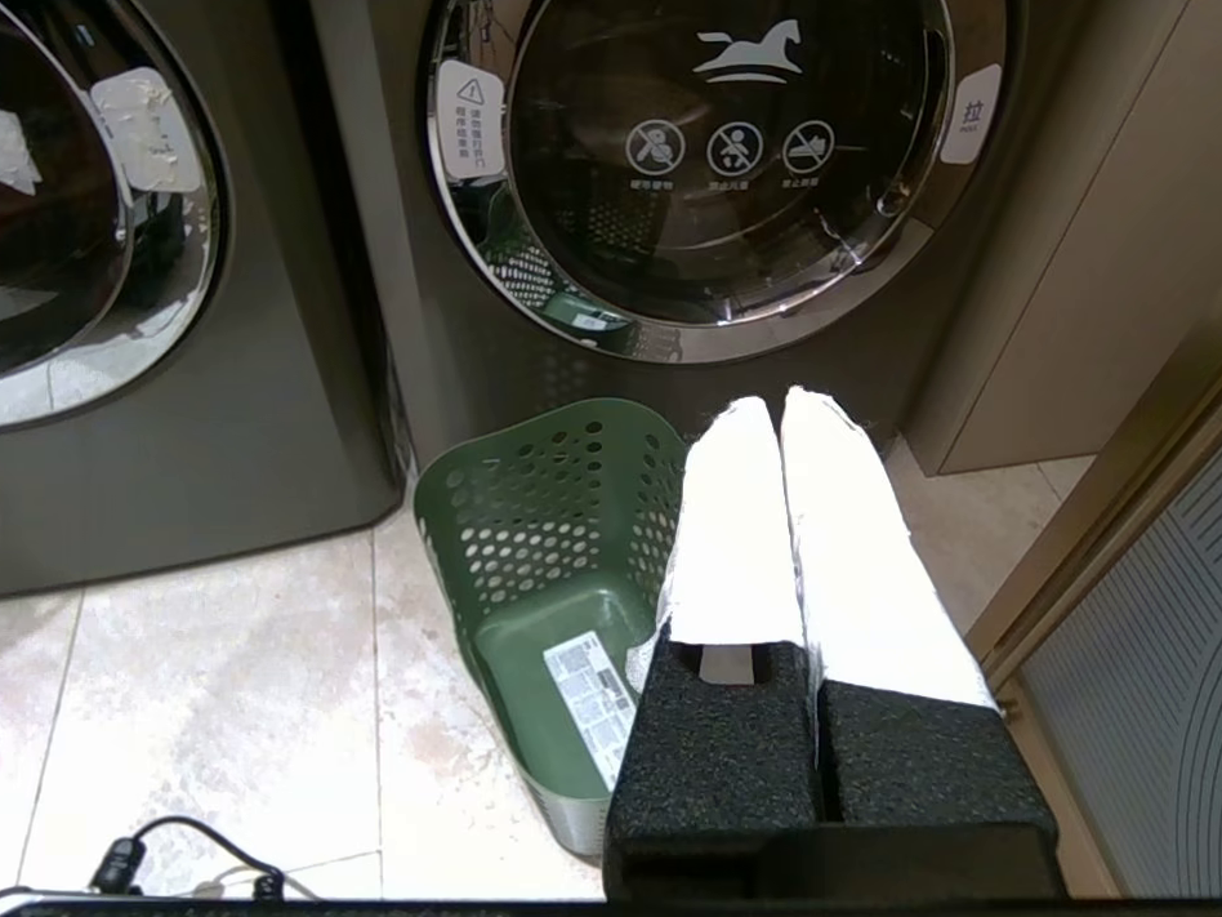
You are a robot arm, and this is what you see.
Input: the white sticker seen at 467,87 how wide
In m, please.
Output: Close to 0.054 metres.
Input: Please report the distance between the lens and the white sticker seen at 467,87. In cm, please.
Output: Estimated at 64.8 centimetres.
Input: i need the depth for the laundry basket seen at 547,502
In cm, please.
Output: Approximately 93.9 centimetres.
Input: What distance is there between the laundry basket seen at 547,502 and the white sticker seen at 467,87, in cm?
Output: 45.0 centimetres
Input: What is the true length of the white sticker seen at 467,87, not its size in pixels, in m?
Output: Roughly 0.091 metres at its longest.
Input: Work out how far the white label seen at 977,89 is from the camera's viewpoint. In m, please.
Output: 0.755 metres.
